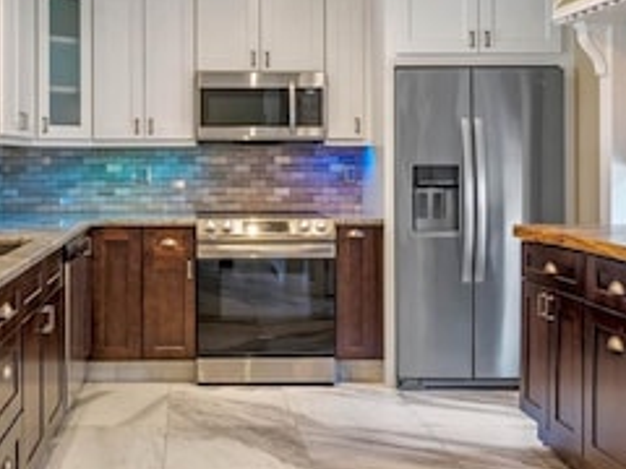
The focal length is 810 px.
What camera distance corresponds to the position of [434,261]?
4.54 m

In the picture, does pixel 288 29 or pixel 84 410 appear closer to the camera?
pixel 84 410

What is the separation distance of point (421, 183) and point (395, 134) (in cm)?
30

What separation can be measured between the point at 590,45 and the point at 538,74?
454mm

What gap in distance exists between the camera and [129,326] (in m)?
4.42

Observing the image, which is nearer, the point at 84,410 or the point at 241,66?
the point at 84,410

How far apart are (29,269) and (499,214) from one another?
2.61 meters

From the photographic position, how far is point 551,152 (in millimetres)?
4535

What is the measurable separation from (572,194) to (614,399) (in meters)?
1.81

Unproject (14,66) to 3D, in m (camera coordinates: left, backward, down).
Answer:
(1.49, -3.82, -0.84)

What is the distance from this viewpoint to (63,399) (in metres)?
3.59

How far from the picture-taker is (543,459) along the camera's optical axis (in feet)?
11.6

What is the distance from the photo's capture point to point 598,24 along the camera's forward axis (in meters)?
4.06

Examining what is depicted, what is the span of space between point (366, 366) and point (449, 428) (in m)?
0.85

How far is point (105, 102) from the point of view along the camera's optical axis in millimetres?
4562

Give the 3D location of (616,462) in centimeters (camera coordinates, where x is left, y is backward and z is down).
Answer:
(-99, -298, 75)

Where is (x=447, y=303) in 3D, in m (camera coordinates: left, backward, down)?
(-0.69, -4.56, 0.36)

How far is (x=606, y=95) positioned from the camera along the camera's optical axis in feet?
13.5

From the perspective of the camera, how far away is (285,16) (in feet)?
15.4

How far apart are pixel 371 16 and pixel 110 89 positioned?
1.57 metres
